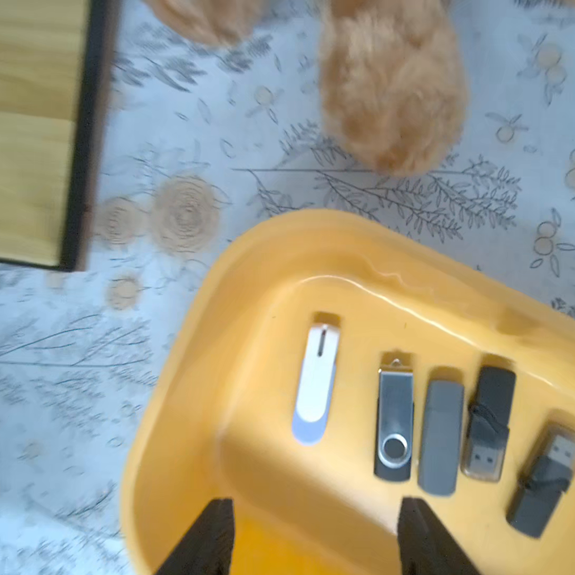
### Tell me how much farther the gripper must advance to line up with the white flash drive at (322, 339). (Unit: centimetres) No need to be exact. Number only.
9

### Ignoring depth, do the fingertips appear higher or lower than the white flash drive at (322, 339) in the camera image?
lower

